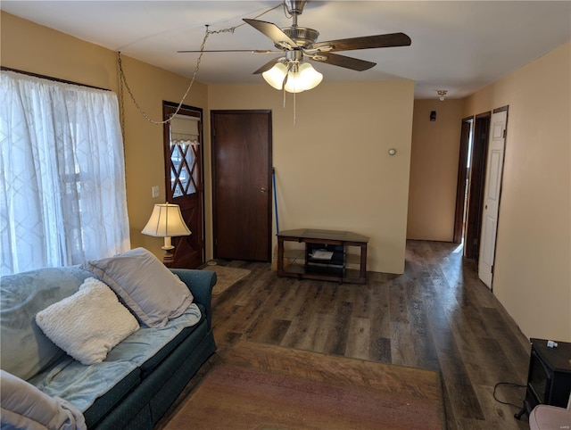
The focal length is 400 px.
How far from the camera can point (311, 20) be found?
8.43ft

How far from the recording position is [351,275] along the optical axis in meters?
4.92

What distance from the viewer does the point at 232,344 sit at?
3227 mm

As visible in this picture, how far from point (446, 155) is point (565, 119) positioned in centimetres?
400

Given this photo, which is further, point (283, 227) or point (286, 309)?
point (283, 227)

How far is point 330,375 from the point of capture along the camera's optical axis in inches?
111

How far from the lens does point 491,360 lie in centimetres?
305

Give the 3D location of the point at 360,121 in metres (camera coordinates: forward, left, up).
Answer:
(4.97, -0.93, 1.15)

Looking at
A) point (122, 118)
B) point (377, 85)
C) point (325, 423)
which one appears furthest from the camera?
point (377, 85)

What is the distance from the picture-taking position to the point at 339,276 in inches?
190

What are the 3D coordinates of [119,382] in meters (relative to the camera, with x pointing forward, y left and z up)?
(2.00, 0.82, -0.83)

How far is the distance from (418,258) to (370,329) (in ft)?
8.88

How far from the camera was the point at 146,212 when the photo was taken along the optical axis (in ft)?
13.3

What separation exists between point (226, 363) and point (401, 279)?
9.06 feet

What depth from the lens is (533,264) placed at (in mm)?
3369

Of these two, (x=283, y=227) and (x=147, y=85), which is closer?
(x=147, y=85)

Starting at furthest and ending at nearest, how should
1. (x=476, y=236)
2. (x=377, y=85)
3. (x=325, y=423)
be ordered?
(x=476, y=236) → (x=377, y=85) → (x=325, y=423)

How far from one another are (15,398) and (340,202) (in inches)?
163

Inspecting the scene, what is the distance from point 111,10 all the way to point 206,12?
585 mm

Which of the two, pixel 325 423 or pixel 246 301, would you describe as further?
pixel 246 301

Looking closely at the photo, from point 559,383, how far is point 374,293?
7.86 feet

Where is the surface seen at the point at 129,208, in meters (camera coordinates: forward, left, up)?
(3.79, 1.47, 0.06)

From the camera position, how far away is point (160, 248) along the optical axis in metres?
4.27
